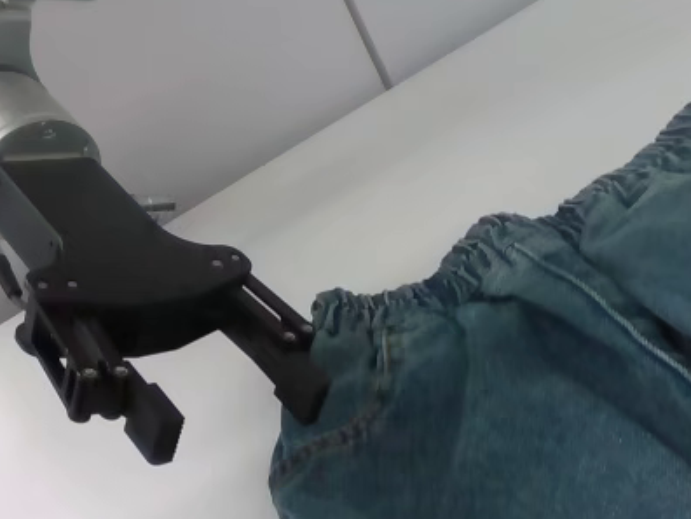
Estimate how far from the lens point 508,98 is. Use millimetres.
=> 715 mm
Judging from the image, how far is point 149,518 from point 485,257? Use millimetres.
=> 198 mm
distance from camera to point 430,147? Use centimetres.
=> 71 cm
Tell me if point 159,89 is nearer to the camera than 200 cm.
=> yes
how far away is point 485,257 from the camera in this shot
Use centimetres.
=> 44 cm
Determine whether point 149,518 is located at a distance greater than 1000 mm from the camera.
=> no
